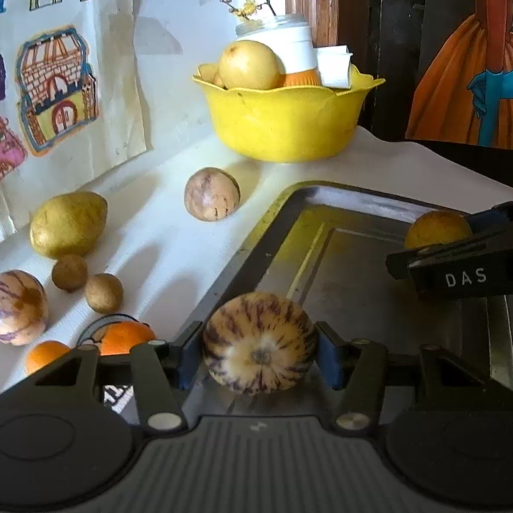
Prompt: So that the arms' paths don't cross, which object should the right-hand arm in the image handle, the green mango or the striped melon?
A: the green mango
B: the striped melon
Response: B

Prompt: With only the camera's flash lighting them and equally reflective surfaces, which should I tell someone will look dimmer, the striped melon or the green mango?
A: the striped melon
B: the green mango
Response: B

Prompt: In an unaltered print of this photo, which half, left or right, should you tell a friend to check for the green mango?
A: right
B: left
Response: B

